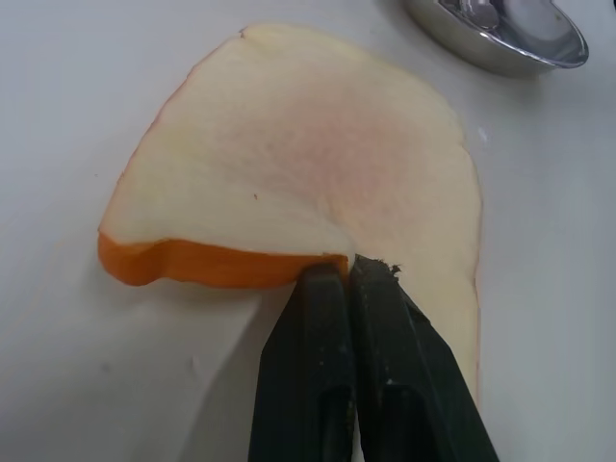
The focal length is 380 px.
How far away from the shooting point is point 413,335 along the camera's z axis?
65mm

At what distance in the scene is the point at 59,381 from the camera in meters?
0.08

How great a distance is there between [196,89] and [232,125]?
1.7cm

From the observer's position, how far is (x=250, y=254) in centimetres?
8.8

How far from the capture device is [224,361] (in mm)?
89

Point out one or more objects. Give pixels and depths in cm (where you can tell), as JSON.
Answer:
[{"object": "round steel dish", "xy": [500, 38]}, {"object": "spoon", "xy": [480, 14], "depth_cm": 25.9}]

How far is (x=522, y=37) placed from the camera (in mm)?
256

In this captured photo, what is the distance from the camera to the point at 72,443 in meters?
0.07

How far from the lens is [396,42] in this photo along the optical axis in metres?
0.21

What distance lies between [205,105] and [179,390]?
0.257 ft

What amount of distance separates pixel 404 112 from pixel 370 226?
5.7 centimetres

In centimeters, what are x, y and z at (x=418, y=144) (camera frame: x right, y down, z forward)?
(4.0, -3.3, 13.9)

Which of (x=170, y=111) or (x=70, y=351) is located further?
(x=170, y=111)

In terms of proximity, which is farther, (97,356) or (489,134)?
(489,134)

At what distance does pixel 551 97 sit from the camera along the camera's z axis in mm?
240

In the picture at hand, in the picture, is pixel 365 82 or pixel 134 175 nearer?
pixel 134 175

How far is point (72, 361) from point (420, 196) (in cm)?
10.7

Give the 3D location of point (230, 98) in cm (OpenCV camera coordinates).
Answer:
(-2.4, -4.2, 11.8)
